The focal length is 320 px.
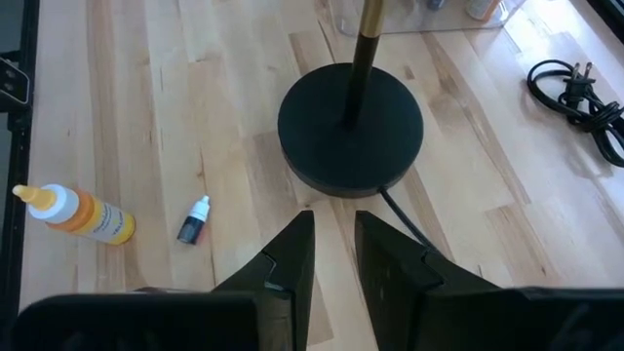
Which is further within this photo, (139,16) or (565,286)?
(139,16)

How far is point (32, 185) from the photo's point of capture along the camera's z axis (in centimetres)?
33.7

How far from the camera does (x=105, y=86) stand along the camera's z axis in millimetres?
383

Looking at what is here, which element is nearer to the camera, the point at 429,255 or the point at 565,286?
the point at 429,255

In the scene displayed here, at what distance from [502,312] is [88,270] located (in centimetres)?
36.3

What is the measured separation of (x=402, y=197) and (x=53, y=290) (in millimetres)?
349

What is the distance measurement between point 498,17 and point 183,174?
444mm

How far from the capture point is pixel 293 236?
0.278 ft

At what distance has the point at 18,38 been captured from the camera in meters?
0.413

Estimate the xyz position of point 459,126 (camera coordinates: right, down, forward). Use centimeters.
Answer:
(16.8, -5.3, 35.7)

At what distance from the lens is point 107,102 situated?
1.229 feet

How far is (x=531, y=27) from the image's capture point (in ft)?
1.342

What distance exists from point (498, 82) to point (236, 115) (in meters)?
0.314

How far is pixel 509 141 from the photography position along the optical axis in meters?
0.349

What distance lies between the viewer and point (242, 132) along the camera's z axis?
35.8cm

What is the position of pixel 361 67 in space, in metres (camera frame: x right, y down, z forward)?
(0.039, -0.083, 0.248)

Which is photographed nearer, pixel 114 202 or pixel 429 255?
pixel 429 255

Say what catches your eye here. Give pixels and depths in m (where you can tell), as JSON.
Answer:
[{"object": "small dark vial", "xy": [193, 223], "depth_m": 0.302}, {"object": "black cable", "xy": [575, 89]}, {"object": "orange bottle", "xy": [79, 214], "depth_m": 0.246}]
